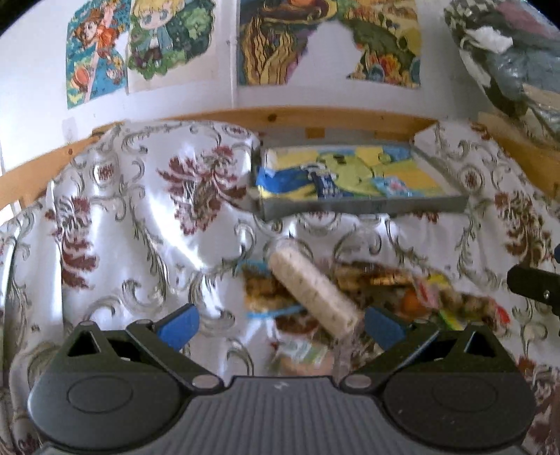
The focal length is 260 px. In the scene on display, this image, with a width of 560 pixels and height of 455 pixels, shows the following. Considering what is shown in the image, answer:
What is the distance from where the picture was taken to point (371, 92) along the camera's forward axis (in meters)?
0.603

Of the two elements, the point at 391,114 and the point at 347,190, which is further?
the point at 391,114

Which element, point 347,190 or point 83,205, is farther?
point 347,190

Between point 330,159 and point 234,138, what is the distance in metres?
0.204

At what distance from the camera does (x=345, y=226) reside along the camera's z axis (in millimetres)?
331

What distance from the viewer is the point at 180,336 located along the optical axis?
0.111 metres

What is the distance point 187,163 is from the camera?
0.409 m

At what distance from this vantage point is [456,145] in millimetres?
462

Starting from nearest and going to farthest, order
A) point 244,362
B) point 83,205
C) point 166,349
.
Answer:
point 166,349 < point 244,362 < point 83,205

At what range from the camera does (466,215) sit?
367 mm

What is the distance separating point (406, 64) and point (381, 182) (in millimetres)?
473

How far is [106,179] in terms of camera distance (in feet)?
1.100

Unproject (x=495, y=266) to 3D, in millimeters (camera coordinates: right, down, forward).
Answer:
(331, 37, 303)

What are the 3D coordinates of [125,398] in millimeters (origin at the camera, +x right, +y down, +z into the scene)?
(-38, 37, 46)

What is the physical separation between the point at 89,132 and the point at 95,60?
0.229 meters

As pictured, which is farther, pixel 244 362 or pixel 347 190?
pixel 347 190

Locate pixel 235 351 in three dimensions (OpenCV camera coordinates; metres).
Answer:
(-0.045, 0.105, 0.233)

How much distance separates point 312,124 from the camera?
1.914 ft

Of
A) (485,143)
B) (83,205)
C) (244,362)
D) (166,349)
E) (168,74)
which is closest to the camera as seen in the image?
(166,349)

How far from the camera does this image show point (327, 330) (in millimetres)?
265

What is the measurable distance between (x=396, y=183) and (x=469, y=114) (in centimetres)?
58.1

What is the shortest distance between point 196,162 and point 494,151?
601 mm

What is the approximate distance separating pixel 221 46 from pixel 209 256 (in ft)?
1.821
